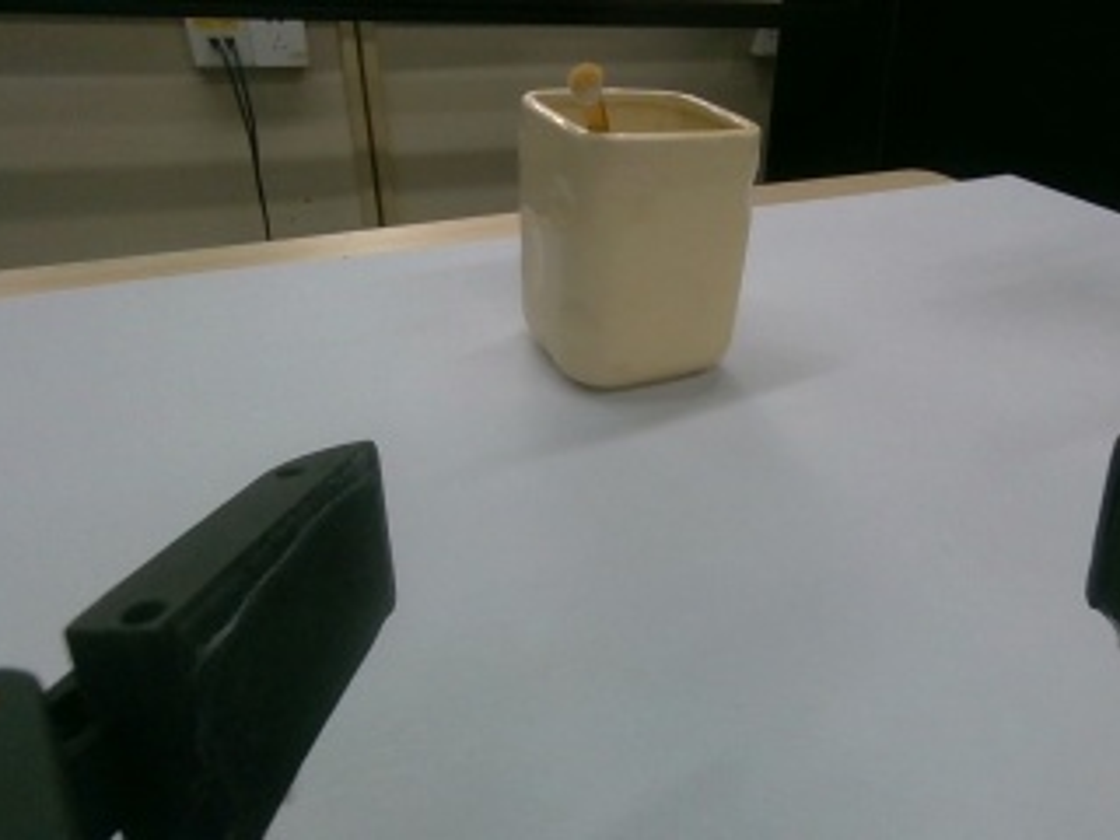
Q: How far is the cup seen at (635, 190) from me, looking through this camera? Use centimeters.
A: 28.0 centimeters.
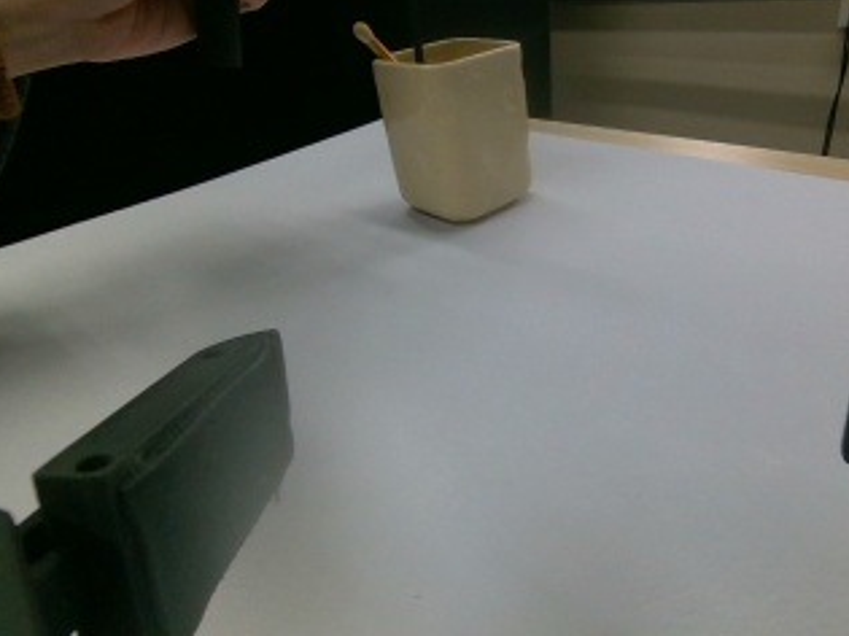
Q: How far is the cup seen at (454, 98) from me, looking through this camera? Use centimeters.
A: 36.8 centimeters.
